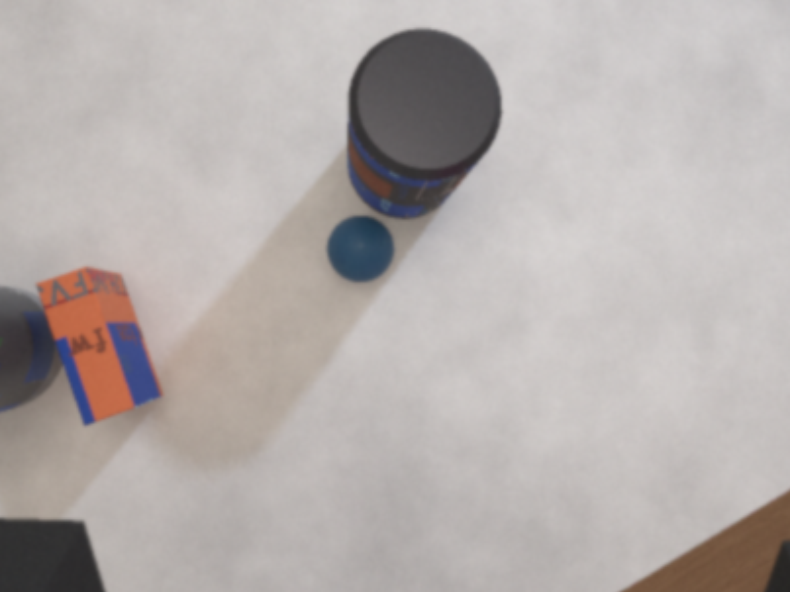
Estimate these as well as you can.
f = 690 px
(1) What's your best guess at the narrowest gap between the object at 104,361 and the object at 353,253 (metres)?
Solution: 0.11 m.
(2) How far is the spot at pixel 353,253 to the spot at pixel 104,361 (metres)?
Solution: 0.13 m.
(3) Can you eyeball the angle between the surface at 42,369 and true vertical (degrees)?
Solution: 0°.
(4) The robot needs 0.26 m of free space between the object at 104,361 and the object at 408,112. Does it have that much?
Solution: No.
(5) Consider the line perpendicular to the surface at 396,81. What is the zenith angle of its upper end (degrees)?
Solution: 0°.
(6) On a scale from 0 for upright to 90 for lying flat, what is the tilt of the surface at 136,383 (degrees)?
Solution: 1°.
